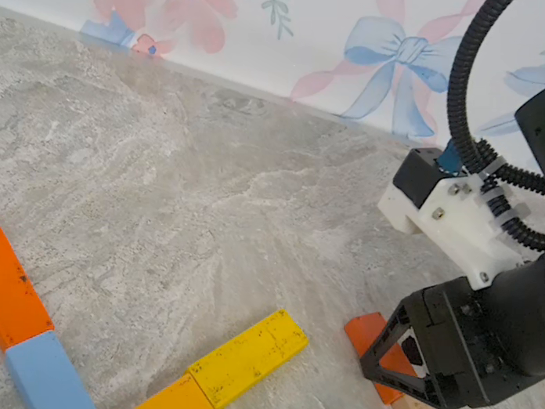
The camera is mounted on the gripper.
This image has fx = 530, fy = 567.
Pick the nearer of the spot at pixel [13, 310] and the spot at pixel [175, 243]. the spot at pixel [13, 310]
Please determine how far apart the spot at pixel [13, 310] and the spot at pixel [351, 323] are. 0.24 m
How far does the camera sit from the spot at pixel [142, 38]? 0.54 m
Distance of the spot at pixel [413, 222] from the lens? 0.35 m
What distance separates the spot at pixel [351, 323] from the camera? 0.40 m
